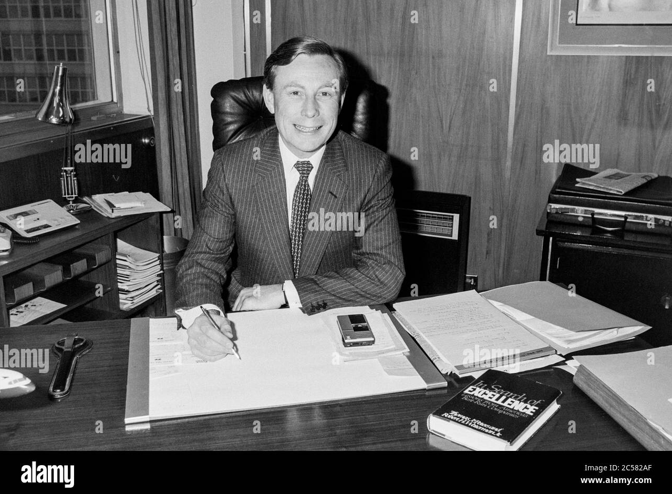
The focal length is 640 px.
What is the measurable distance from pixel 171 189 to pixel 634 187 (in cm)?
203

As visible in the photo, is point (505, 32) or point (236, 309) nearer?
point (236, 309)

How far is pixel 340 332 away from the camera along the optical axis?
122 centimetres

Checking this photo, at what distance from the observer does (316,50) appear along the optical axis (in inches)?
64.7

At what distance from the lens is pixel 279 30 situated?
3176 mm

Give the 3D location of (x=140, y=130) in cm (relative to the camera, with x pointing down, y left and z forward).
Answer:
(-54, 91, 296)

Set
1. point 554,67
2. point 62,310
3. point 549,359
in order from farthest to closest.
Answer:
1. point 554,67
2. point 62,310
3. point 549,359

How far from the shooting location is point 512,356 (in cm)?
117

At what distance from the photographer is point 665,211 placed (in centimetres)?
223

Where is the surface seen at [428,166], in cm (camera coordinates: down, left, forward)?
(-40, -46, 316)

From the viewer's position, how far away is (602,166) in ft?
9.59

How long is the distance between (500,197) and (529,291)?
1699 millimetres

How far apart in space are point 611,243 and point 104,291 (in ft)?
6.20

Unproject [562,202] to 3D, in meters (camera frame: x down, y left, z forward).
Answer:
(-0.17, -0.84, 2.35)

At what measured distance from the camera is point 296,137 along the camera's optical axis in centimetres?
170

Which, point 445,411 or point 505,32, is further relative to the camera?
point 505,32

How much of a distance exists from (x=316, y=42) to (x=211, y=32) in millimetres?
1861

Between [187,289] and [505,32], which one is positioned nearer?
[187,289]

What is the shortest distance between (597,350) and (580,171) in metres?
1.56

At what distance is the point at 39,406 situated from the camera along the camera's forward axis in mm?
1032

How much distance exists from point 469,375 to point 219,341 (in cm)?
45

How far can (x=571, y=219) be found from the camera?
236cm

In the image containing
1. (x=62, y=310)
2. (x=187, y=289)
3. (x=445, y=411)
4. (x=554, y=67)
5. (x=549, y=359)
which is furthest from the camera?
(x=554, y=67)
